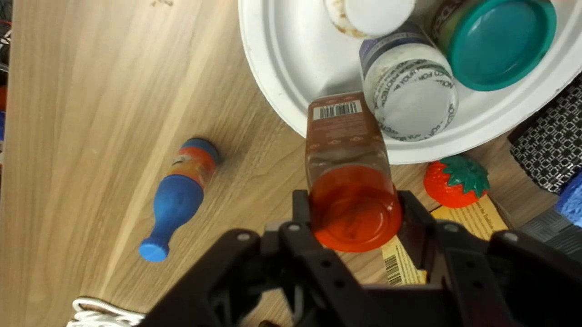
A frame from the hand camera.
Jaw opening for the red-capped spice bottle at 356,211? I need it in m. Reply in plain English. Answer: About 0.042 metres, judging by the image.
ok so the red-capped spice bottle at 356,211 and the white plate, which one is further away from the camera in this shot
Reply in plain English. Answer: Probably the white plate.
